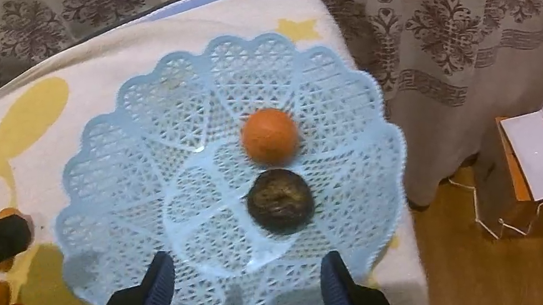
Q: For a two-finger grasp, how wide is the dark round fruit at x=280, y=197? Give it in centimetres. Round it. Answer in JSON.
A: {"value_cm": 4}
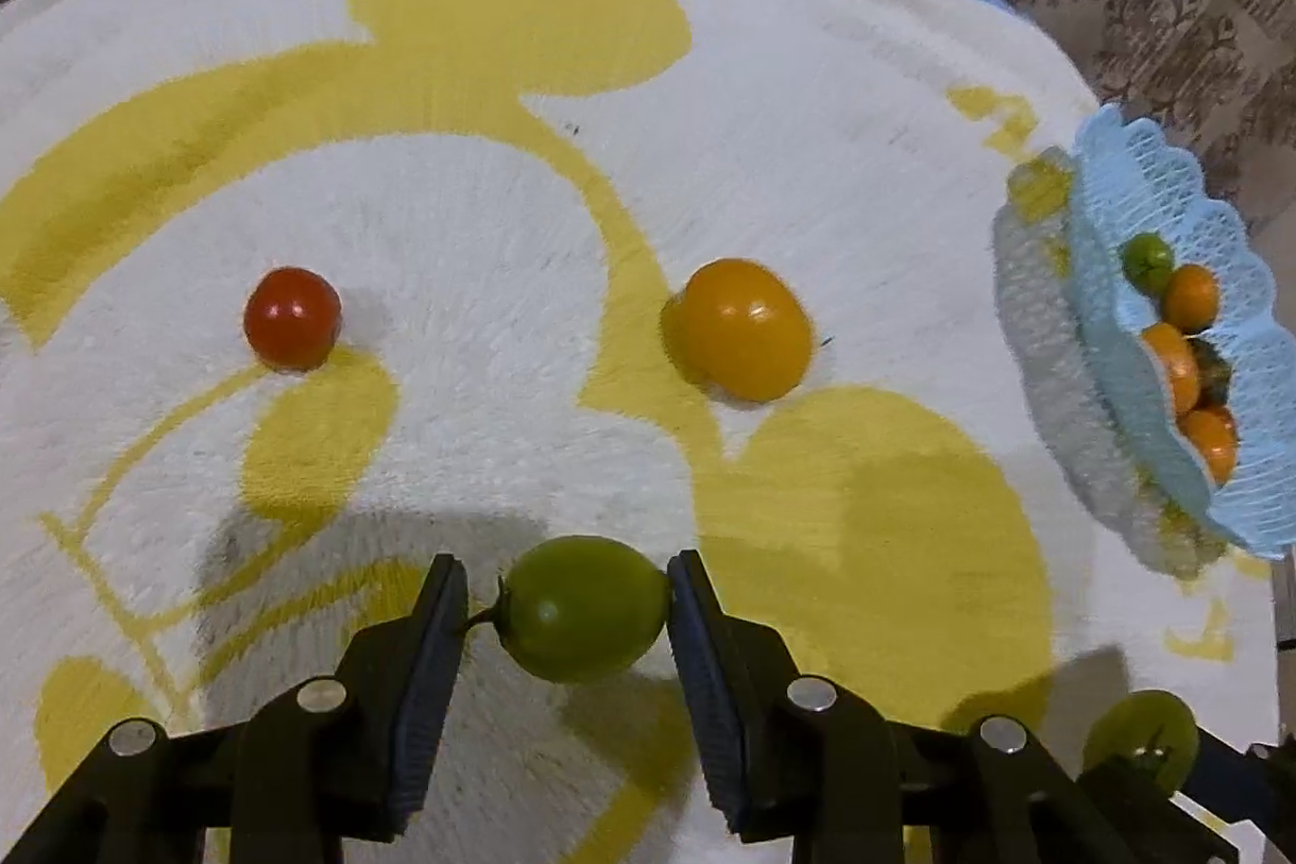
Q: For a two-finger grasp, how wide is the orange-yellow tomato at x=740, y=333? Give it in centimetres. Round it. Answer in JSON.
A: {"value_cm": 4}
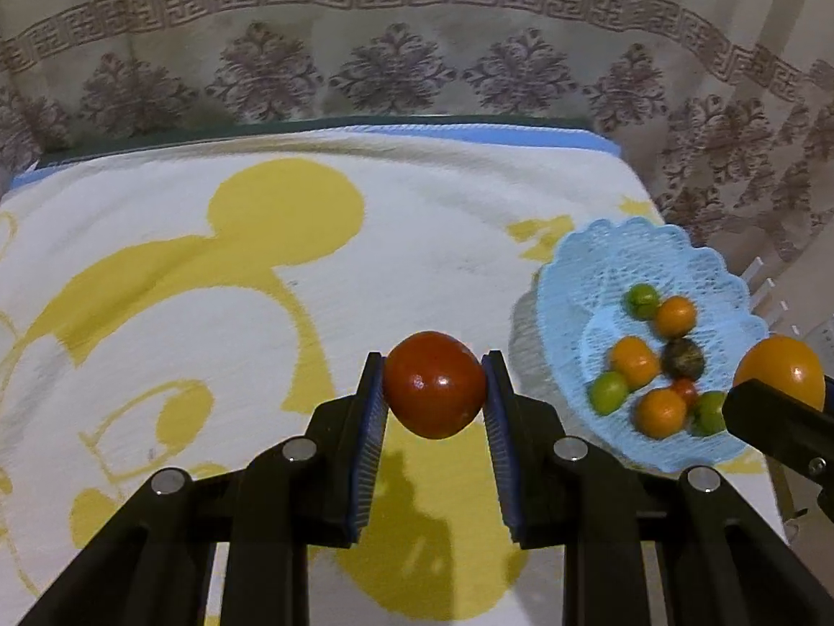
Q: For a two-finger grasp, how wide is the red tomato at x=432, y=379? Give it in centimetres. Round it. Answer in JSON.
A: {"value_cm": 3}
